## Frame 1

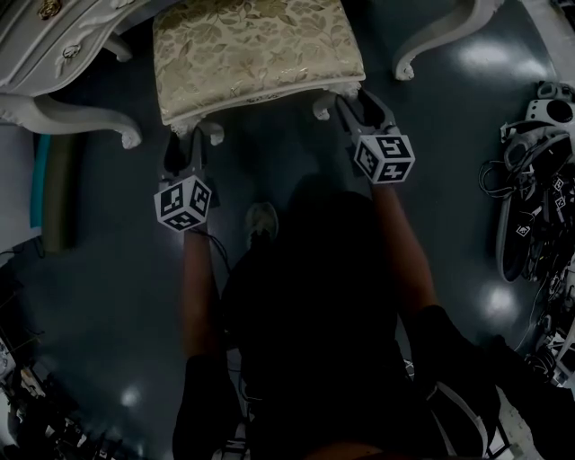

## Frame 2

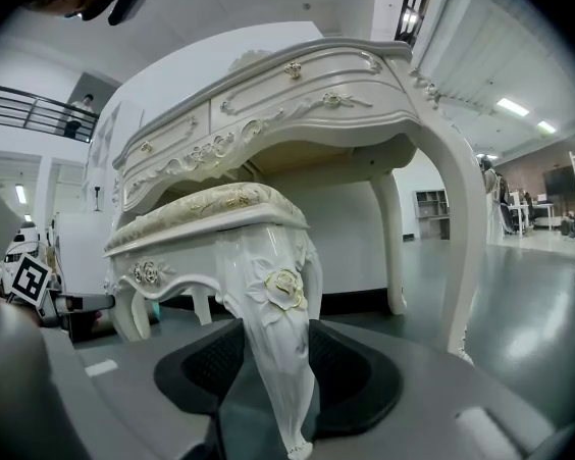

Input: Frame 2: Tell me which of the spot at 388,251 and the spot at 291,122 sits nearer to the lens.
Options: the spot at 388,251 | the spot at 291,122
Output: the spot at 291,122
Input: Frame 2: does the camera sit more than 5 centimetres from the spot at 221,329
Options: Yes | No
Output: Yes
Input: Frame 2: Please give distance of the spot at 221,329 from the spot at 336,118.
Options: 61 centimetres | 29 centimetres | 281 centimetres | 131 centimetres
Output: 29 centimetres
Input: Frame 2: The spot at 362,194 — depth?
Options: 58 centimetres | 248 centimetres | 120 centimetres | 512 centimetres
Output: 58 centimetres
